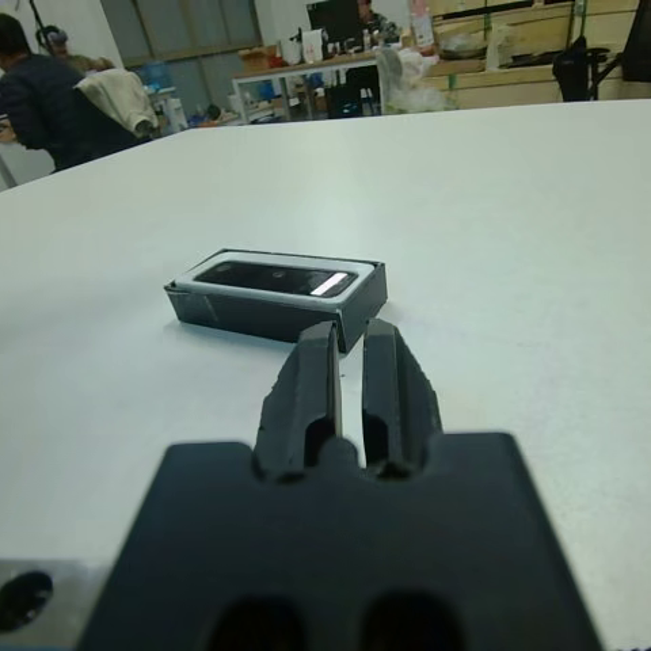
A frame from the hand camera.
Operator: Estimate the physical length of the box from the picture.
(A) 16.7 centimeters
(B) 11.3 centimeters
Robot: B
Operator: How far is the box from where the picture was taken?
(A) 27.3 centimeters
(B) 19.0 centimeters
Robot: B
